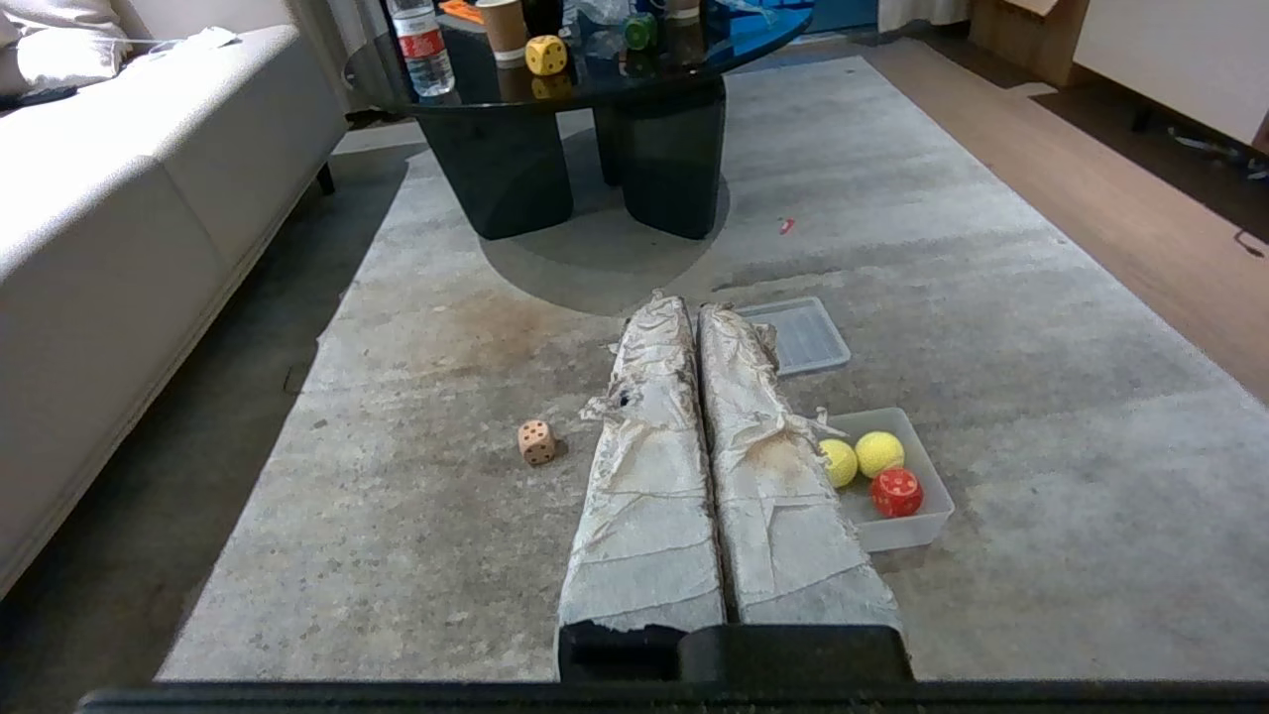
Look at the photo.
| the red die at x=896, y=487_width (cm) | 6.2 |
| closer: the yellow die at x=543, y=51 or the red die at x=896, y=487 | red die |
